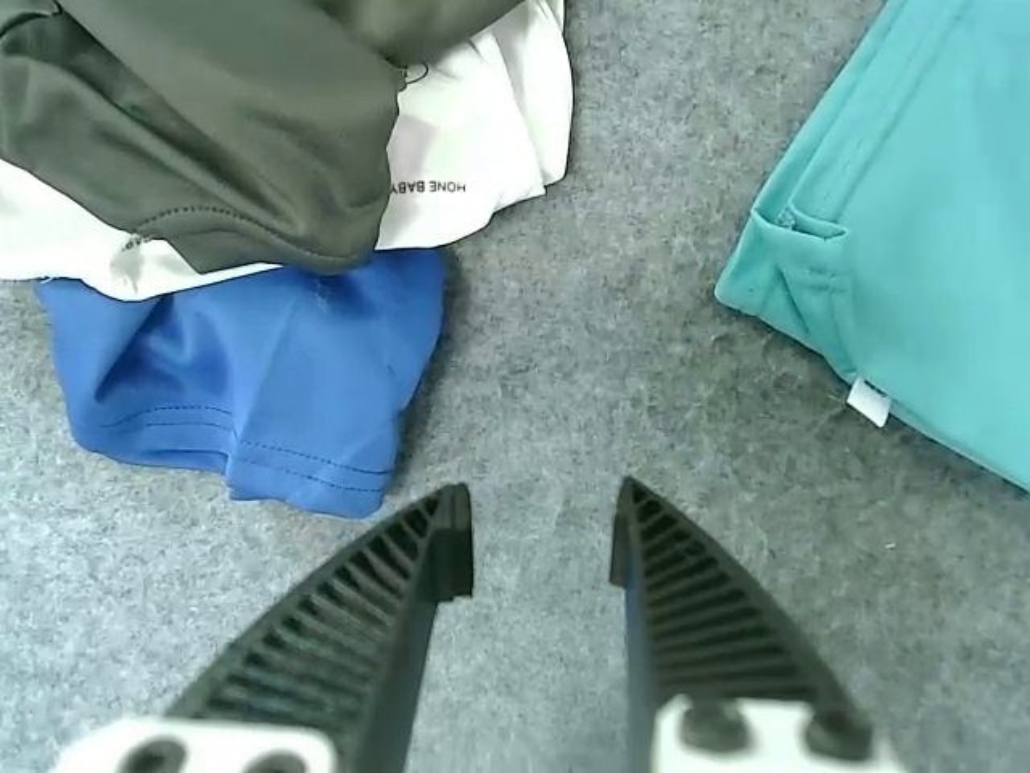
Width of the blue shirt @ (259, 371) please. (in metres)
0.072 metres
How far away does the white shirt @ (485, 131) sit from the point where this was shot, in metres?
0.249 metres
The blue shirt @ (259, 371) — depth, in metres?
0.234 metres
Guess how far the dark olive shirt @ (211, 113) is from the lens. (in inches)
7.9 inches
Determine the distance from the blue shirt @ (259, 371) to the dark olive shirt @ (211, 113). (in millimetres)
78 millimetres
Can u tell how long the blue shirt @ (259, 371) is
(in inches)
4.8 inches
